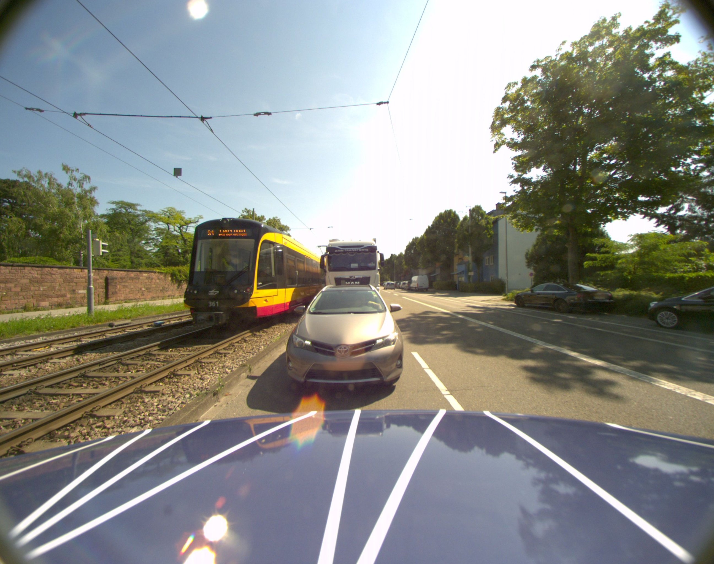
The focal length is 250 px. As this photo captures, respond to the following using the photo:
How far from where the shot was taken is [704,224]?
21.1m

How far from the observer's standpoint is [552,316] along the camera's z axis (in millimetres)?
11603

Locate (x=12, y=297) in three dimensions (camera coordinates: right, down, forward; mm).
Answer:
(-14478, 527, 10503)

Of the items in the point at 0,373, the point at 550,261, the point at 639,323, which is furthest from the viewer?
the point at 550,261

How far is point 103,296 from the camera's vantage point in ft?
46.5

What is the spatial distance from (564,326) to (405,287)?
148 feet

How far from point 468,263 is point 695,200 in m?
18.8

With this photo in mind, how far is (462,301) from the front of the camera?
19601mm

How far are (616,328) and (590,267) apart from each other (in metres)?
15.0

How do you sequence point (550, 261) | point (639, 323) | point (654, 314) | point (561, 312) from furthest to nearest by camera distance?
point (550, 261) > point (561, 312) > point (639, 323) > point (654, 314)

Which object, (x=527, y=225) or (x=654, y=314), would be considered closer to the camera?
(x=654, y=314)

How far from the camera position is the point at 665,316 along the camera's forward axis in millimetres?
7967

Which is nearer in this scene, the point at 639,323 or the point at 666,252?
the point at 639,323

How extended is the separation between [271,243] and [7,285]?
1201 cm

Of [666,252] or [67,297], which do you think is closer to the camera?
[67,297]

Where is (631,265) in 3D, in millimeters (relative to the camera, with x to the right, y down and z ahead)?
(16374, -1176, 15038)

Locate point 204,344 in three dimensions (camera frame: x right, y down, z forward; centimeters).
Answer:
(-434, 168, 707)

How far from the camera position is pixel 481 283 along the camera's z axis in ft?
103

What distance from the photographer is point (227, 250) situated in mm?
8522

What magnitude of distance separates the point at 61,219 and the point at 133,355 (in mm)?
32506

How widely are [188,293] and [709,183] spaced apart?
123ft

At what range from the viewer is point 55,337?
7.11 metres

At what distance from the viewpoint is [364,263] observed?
12.3 meters
